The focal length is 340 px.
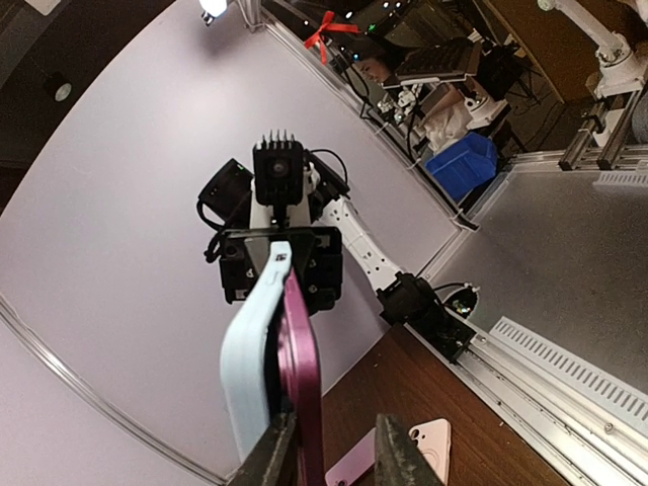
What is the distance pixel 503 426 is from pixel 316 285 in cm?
33.4

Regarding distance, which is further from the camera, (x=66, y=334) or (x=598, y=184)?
(x=66, y=334)

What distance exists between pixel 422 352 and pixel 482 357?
150 millimetres

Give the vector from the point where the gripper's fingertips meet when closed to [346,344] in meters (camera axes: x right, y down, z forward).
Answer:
(0.032, 0.174, 0.735)

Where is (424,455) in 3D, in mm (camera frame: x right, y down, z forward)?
(135, 298, 432)

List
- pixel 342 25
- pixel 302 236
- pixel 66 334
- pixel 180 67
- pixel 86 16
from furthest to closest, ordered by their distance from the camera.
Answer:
pixel 86 16
pixel 66 334
pixel 180 67
pixel 342 25
pixel 302 236

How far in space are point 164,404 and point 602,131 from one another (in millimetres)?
1311

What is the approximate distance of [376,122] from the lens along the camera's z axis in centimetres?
74.2

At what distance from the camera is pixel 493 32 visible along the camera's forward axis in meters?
2.657

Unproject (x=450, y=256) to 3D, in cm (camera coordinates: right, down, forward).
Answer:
(28.3, 0.8, 79.8)

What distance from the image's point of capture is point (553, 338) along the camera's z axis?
413 millimetres

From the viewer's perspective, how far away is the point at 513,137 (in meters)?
1.449

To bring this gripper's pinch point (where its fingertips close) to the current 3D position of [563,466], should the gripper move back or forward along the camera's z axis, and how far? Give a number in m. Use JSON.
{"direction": "forward", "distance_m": 0.181}

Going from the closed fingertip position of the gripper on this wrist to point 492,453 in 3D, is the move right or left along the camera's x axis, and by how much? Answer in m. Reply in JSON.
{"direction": "right", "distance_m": 0.208}

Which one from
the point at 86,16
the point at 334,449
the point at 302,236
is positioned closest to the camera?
the point at 302,236

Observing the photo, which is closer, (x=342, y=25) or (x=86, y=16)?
(x=342, y=25)

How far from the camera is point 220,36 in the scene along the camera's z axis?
65.5 cm

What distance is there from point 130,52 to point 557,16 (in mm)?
2733

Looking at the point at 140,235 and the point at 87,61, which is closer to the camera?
the point at 140,235

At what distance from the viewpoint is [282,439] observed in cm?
7.6

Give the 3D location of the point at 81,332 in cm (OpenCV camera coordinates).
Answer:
(-66.2, 20.8, 71.2)

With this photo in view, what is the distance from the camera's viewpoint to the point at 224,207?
319 mm

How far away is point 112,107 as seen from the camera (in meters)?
0.636

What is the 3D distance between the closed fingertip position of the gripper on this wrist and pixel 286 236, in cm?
18.0

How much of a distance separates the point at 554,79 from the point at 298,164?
10.375ft

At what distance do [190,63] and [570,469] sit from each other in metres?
0.982

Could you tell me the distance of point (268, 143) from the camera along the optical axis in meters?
0.219
